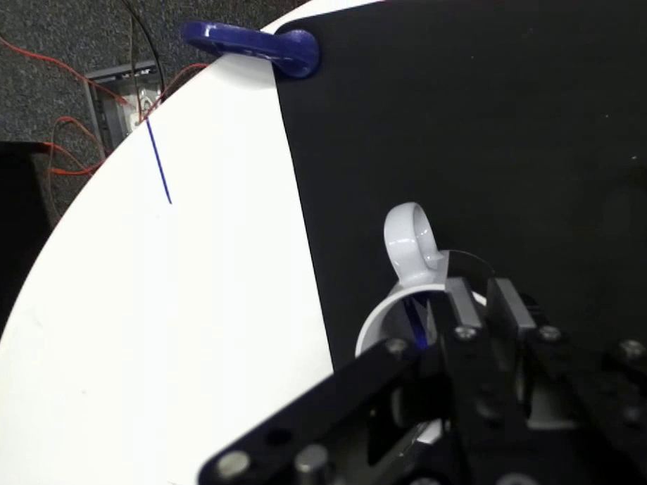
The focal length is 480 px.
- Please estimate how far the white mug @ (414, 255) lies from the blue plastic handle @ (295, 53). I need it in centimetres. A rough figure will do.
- 16 centimetres
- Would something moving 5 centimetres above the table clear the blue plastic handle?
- yes
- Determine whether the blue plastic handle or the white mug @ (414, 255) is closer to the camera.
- the white mug
